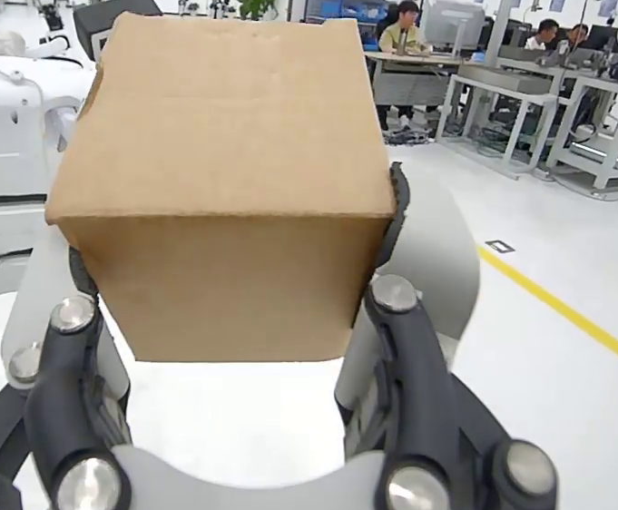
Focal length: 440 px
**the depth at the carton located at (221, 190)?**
Maybe 9.6 centimeters.

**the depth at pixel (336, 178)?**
Maybe 10.2 centimeters.

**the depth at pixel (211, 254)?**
Maybe 10.4 centimeters.

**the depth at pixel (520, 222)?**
Maybe 279.3 centimeters.

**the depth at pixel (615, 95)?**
Maybe 361.9 centimeters.

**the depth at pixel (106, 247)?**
Maybe 9.8 centimeters.

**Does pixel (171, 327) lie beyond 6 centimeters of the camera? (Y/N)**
Y

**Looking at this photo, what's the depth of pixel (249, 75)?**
11.7 centimeters.

